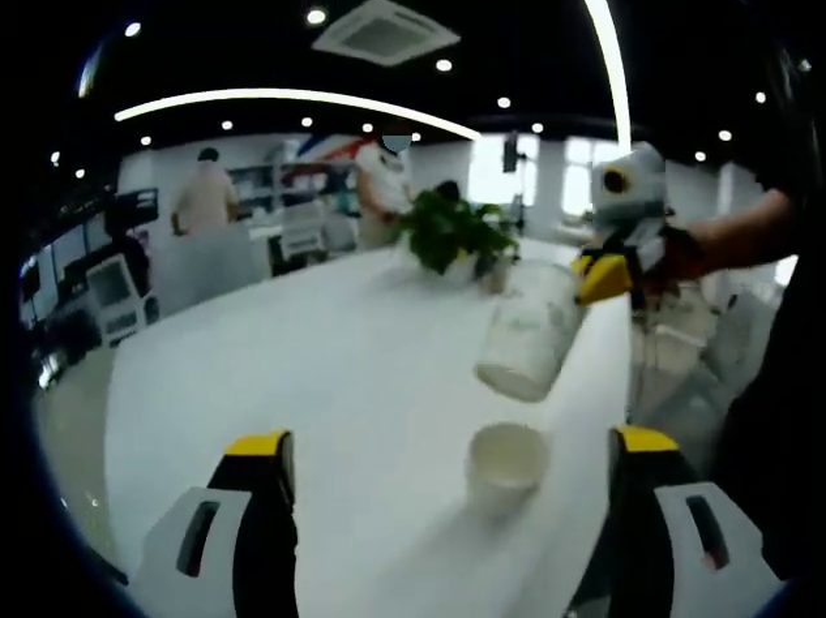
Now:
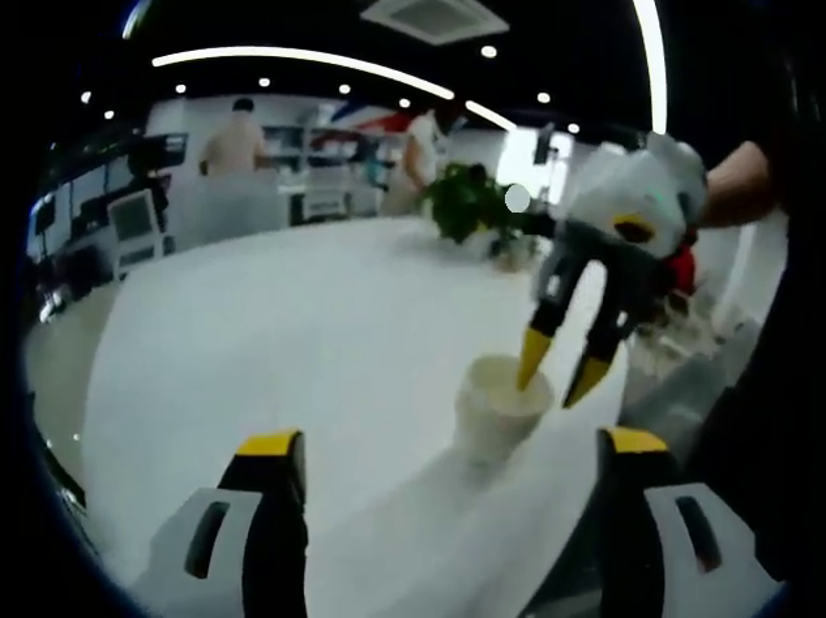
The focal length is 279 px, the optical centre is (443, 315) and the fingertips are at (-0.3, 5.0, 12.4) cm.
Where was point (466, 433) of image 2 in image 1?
[477, 493]
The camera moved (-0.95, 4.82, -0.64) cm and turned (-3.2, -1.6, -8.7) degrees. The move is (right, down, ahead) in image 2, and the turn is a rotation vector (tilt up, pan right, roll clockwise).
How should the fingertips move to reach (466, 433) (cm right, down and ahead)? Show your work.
Same point in image 1: (477, 493)
Lens distortion: too large to triangulate
Depth: about 21.5 cm
Right of the camera: about 1.9 cm
Down from the camera: about 9.8 cm
From the fingertips = (right, down, depth) - fingertips = (1.9, 9.8, 21.5) - (-0.3, 5.0, 12.4) = (2.2, 4.8, 9.1) cm
Between the fingers? no
